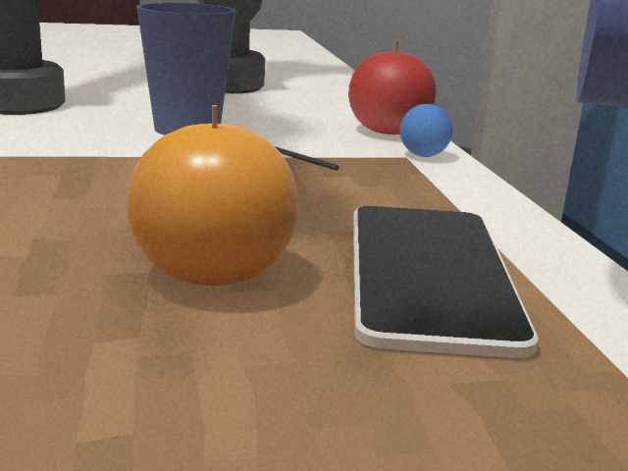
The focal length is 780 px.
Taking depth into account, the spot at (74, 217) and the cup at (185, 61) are 7.5 inches apart.
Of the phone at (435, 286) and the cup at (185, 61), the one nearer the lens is the phone.
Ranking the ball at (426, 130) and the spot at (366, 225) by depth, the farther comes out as the ball at (426, 130).
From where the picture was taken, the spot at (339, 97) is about 30.9 inches away.
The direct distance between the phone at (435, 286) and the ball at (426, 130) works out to 9.2 inches.
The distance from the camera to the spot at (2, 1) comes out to 24.6 inches.
